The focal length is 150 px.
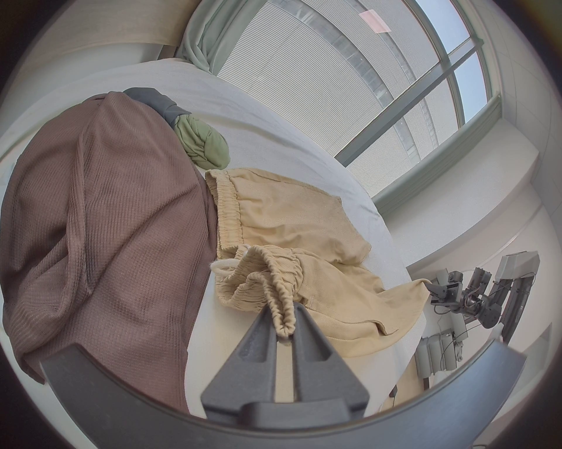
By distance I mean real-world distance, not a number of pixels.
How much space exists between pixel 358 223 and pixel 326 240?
1.291ft

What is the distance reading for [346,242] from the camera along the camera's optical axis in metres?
0.346

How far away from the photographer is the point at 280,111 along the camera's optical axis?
3.368 feet

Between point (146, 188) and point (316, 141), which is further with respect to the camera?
point (316, 141)

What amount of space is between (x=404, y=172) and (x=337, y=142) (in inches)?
37.36

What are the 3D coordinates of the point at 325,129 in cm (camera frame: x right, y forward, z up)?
(39.6, 118.1, 85.0)

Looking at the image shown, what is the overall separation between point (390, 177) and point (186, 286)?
2.036 metres

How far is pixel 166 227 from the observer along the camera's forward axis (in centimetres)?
12.9

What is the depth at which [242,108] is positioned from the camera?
0.509 meters

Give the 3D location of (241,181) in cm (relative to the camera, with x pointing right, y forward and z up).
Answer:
(-6.3, 23.5, 7.0)

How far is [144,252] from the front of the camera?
10.5cm

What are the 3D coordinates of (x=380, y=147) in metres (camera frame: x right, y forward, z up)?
(0.978, 1.233, 0.760)

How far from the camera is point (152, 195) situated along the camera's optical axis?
0.391ft

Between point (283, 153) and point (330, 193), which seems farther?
point (330, 193)

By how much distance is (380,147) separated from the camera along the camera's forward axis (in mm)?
1230

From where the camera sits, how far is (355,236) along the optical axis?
1.487 ft

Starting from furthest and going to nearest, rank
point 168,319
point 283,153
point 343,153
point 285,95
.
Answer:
point 343,153
point 285,95
point 283,153
point 168,319

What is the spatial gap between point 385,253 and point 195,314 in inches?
31.90

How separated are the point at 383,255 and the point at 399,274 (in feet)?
0.676

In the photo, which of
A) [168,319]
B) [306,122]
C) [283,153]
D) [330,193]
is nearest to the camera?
[168,319]

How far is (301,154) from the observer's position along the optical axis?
609 mm

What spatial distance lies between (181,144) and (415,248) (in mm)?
2252

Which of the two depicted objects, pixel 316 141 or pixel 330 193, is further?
pixel 316 141
